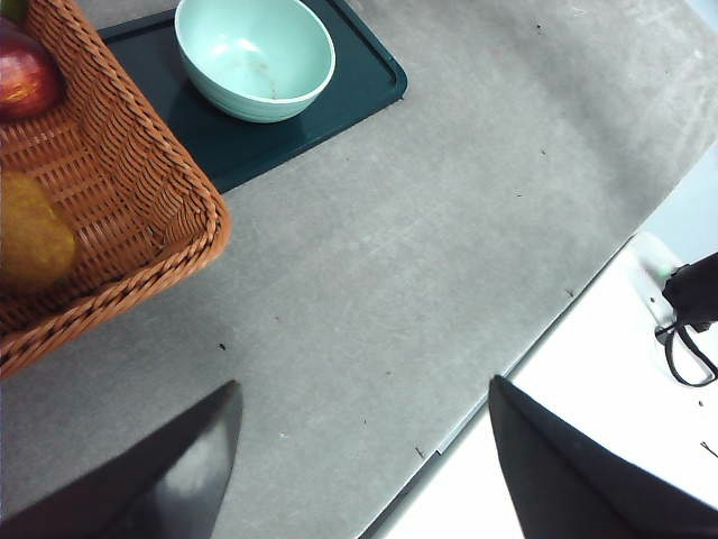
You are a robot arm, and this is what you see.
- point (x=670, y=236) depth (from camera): 0.574 meters
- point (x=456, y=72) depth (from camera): 0.548 meters
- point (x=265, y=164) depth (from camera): 0.412 meters
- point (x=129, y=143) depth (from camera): 0.333 meters
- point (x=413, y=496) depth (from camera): 0.355 meters
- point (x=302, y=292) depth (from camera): 0.384 meters
